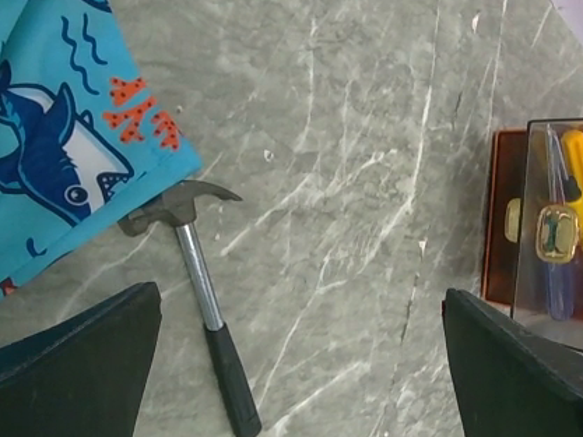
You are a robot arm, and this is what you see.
Question: Could the gripper sweep through the whole left half of the photo and hit the blue patterned cloth at x=24, y=133? Format: JSON
Answer: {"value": "yes"}

Question: If the image were flipped top to bottom before planning, on which side, right or left, would the blue patterned cloth at x=24, y=133 appear? Format: JSON
Answer: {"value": "left"}

